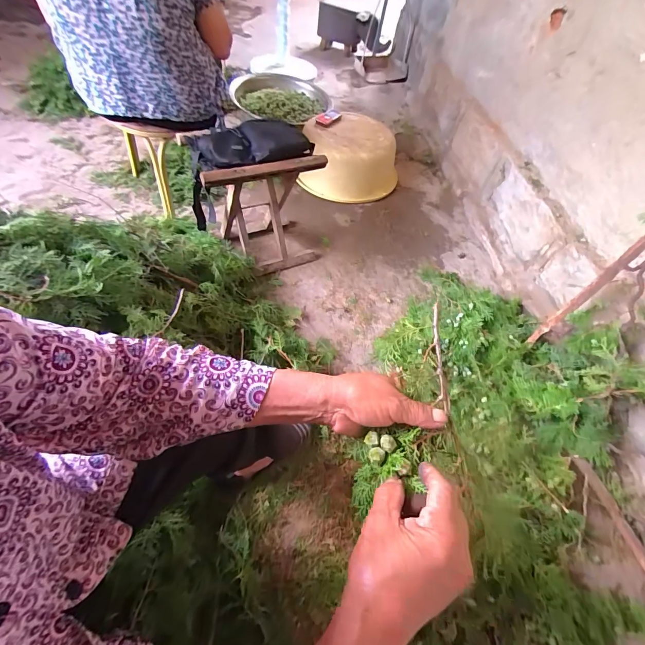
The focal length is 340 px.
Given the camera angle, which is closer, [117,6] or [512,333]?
[117,6]

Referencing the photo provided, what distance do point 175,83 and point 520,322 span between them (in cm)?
110.0

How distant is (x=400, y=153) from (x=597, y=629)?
5.213ft

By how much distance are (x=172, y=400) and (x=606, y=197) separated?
113.7 cm

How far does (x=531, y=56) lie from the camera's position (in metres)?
1.115

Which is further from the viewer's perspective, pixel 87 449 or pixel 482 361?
pixel 482 361

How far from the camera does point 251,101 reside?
139.2cm

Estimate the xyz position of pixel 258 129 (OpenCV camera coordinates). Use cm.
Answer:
(-16.0, -48.2, 85.3)

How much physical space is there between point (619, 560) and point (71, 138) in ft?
6.750

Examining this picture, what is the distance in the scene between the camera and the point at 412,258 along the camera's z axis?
3.857ft

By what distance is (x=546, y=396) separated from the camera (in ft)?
2.702

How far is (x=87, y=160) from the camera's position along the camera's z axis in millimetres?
1247

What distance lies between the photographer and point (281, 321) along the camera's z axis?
3.061 feet

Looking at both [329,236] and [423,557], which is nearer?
[423,557]

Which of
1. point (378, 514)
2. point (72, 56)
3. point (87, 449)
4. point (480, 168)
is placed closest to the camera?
point (378, 514)

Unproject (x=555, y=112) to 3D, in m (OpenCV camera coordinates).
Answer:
(0.731, -0.656, 1.069)

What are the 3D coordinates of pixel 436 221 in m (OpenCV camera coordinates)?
(0.443, -0.391, 1.321)

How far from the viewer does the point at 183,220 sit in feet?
3.578

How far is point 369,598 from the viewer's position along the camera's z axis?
0.713 ft

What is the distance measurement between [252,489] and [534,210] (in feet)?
3.620

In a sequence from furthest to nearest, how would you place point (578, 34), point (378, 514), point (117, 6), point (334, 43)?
point (334, 43), point (578, 34), point (117, 6), point (378, 514)

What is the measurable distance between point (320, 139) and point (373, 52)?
134.7 cm

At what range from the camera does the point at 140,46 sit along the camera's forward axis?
752mm
